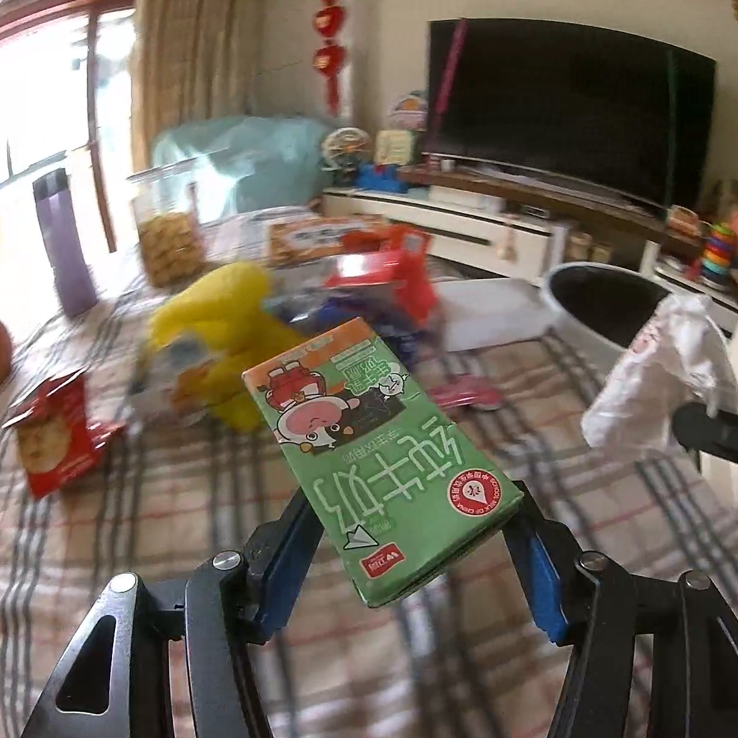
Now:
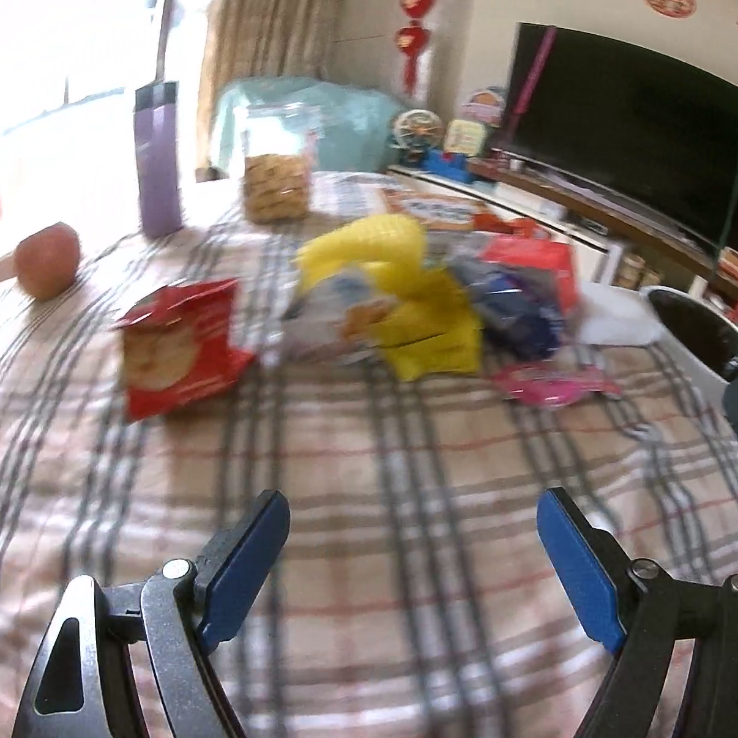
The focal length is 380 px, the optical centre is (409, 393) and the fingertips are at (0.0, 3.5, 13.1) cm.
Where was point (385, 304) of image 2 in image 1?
[212, 362]
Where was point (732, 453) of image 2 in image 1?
[654, 444]
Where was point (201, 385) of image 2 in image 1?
[74, 464]
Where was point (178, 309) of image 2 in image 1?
[48, 402]
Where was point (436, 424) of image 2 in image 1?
[264, 474]
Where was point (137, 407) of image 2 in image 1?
[36, 488]
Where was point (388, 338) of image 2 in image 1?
[213, 395]
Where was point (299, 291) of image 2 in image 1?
[142, 364]
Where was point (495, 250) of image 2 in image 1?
[338, 274]
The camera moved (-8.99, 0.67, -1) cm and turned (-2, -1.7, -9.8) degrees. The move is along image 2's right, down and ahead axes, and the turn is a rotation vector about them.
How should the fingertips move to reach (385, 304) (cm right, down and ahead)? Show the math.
In image 1: (212, 362)
Lens distortion: too large to triangulate
Estimated depth ≈ 21.1 cm
Right of the camera ≈ -1.3 cm
Down from the camera ≈ -5.1 cm
From the fingertips = (right, down, depth) − fingertips = (-1.3, -5.1, 21.1) − (0.0, 3.5, 13.1) = (-1.3, -8.6, 8.0) cm
Between the fingers? no
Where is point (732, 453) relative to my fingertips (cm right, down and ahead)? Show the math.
In image 1: (654, 444)
Lens distortion: too large to triangulate
Estimated depth ≈ 20.3 cm
Right of the camera ≈ 24.1 cm
Down from the camera ≈ 4.5 cm
From the fingertips = (right, down, depth) − fingertips = (24.1, 4.5, 20.3) − (0.0, 3.5, 13.1) = (24.1, 1.0, 7.2) cm
Between the fingers? no
